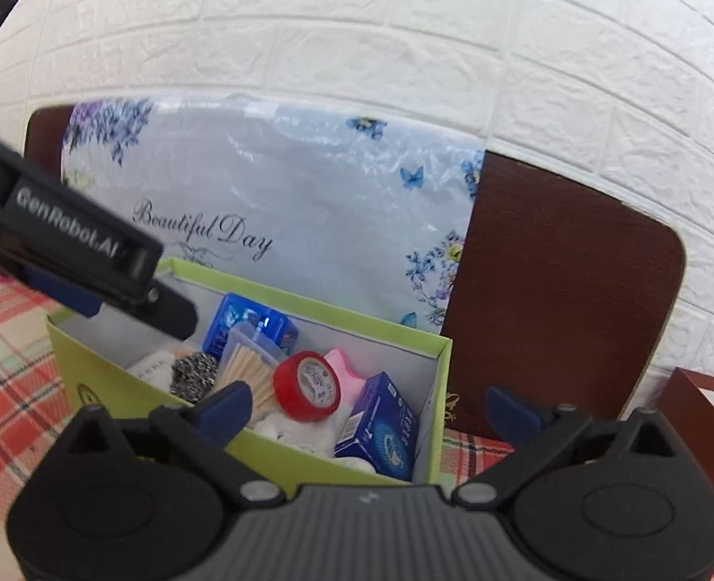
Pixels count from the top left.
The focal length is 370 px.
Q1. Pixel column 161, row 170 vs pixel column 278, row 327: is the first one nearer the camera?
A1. no

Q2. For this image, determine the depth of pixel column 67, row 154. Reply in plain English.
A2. The depth is 33.5 cm.

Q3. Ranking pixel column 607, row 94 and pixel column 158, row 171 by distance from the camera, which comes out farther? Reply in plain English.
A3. The farther one is pixel column 158, row 171.

